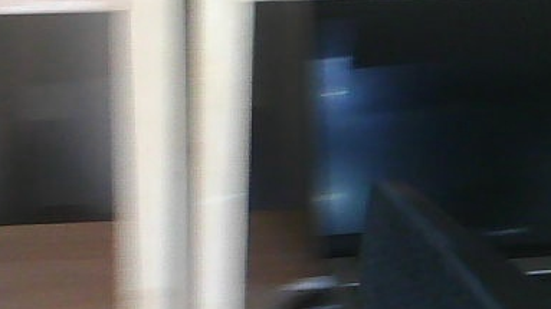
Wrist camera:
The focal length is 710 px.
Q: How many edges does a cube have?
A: Twelve edges
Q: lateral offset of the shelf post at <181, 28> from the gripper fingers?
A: Right 0.5 centimeters
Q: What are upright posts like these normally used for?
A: They normally support or frame a structure such as a shelf or cabinet.
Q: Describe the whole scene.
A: The photo is blurry, with pale cream upright posts left of centre and brown, wood-like surfaces low down behind them. On the right is a dark, glossy panel with a bluish reflection. A dark, slanted object stands in front of it at the lower right.
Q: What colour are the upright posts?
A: Cream or off-white
